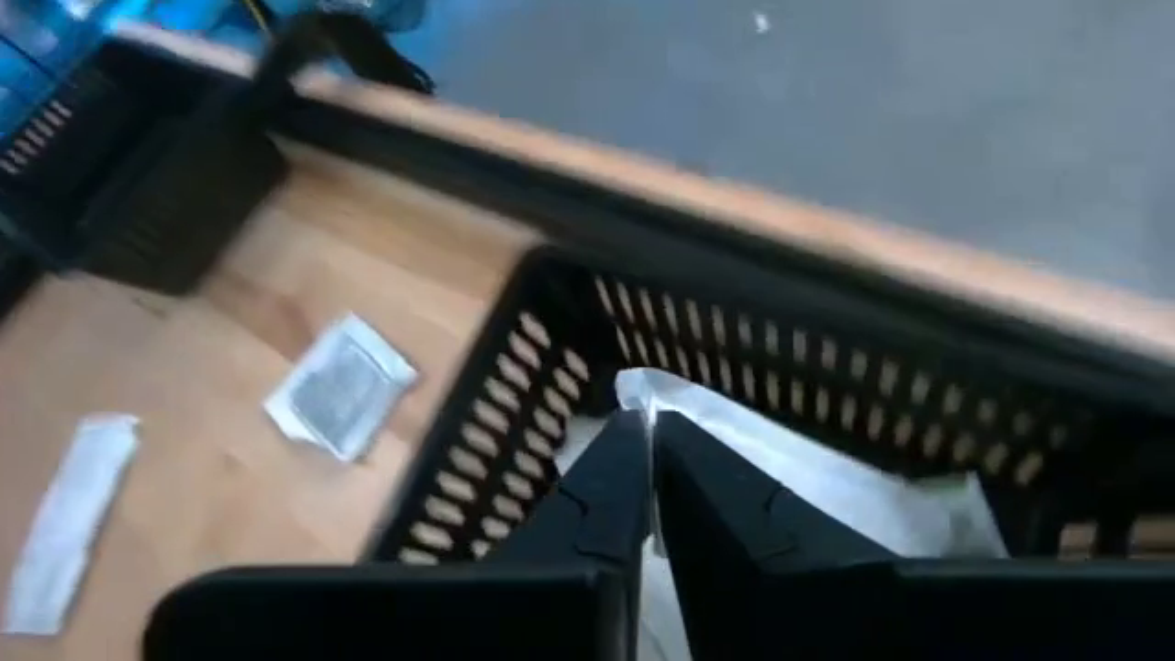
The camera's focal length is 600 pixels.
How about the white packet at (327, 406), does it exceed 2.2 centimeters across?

yes

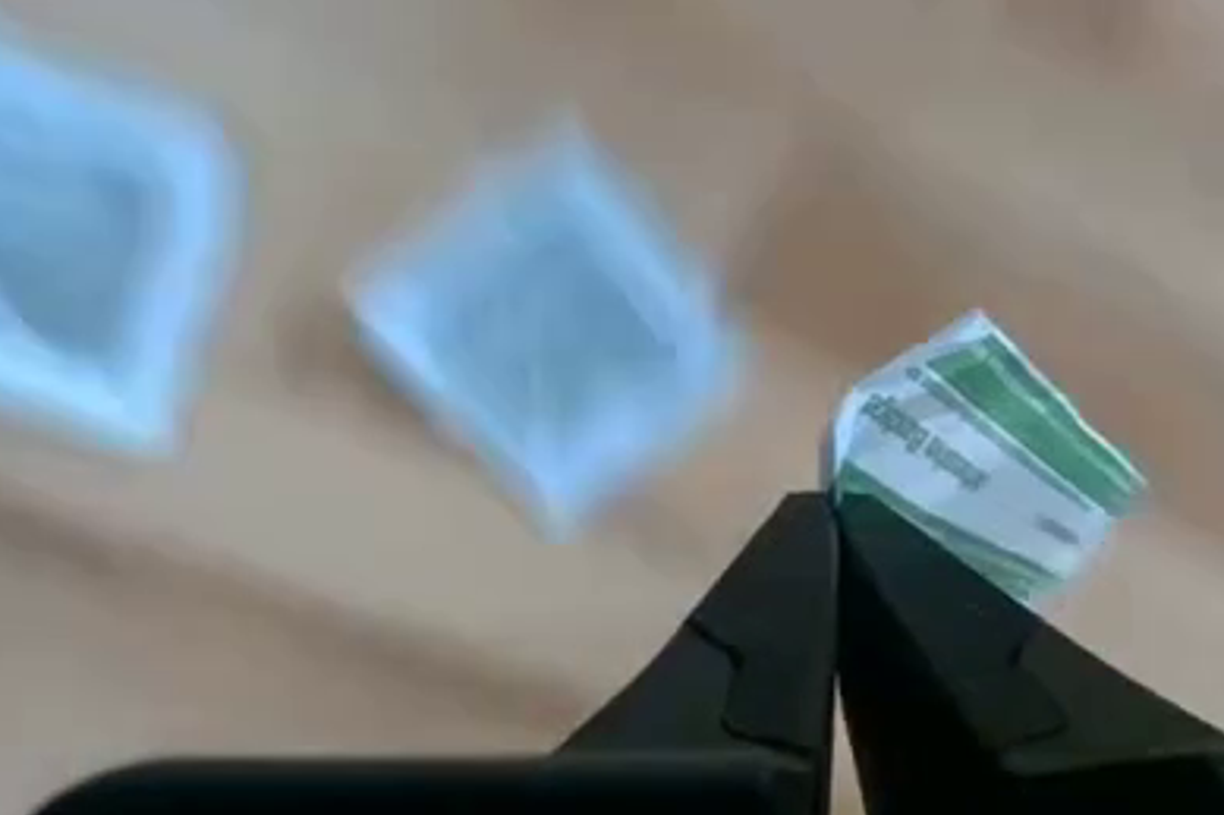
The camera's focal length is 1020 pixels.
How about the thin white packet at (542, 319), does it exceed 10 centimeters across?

no

